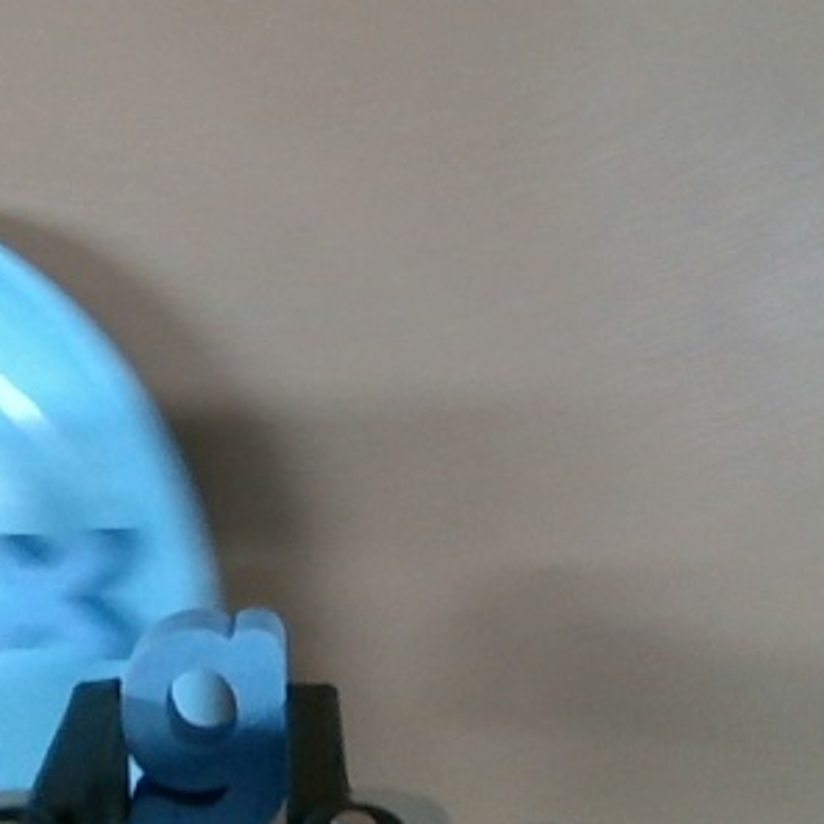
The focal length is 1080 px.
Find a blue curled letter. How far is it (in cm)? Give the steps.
Location: (210, 761)
Edges: (123, 730), (285, 730)
Size in pixels = 285 − 123 = 162 px
Physical size ≈ 2.1 cm
Depth = focal length × physical size / size in pixels = 1080 × 2.1 / 162 = 14.0 cm
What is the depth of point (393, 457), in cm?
22.0
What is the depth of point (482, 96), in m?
0.22
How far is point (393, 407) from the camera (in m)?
0.22
